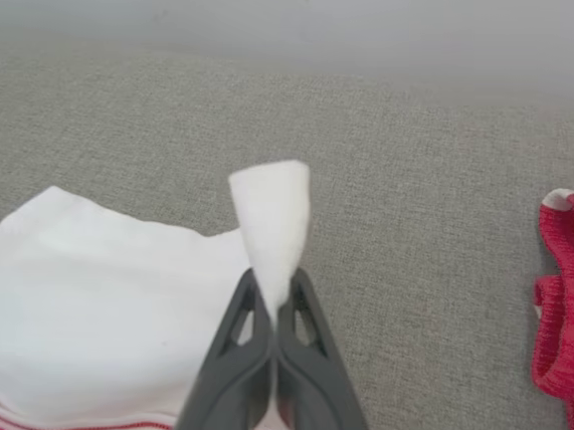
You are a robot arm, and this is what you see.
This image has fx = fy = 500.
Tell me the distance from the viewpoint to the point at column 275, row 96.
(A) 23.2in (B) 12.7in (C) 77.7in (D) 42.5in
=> B
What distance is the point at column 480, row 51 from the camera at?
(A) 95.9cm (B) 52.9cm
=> B
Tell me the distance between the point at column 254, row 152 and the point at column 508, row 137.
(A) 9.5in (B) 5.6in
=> B
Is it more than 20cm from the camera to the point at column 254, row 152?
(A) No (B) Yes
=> B
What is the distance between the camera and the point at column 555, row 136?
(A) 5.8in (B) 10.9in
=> B
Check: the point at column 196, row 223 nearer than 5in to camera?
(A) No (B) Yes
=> A
